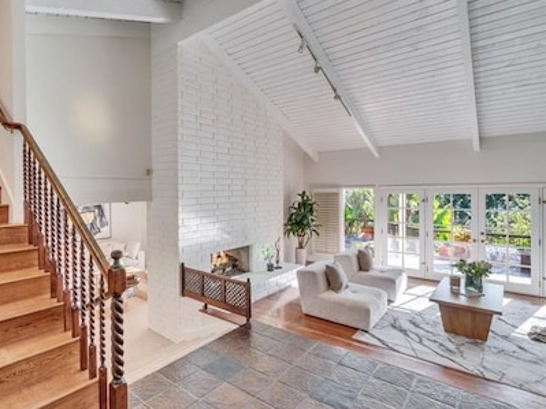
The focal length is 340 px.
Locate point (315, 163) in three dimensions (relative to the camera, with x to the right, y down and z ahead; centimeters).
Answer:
(85, -91, 763)

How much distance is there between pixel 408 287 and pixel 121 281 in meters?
5.39

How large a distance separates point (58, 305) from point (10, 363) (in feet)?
1.41

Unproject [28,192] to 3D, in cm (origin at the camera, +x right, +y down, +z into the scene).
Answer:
(-198, -10, 248)

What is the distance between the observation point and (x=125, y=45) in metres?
4.15

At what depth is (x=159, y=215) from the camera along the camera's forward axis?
438 cm

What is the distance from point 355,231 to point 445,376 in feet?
14.2

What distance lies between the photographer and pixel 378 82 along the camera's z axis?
15.9ft

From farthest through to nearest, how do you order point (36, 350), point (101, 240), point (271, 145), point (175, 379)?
1. point (101, 240)
2. point (271, 145)
3. point (175, 379)
4. point (36, 350)

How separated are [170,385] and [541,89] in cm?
540

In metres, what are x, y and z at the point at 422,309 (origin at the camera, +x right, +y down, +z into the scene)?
(1.93, 1.39, 5.00)

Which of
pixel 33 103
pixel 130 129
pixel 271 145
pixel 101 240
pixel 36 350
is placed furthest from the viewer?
pixel 101 240

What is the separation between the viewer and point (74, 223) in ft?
6.30

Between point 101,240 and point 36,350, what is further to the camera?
point 101,240

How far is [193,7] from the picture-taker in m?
3.92

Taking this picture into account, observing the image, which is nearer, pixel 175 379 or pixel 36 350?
pixel 36 350

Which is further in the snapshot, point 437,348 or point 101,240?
point 101,240

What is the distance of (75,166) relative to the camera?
12.4 feet

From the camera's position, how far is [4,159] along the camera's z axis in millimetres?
2622

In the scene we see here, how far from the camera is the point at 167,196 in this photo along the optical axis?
14.0 feet

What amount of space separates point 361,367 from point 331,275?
1.49 m

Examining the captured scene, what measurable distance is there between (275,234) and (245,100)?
2.38 meters

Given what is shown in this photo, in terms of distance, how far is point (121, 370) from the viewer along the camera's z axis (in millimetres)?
1782
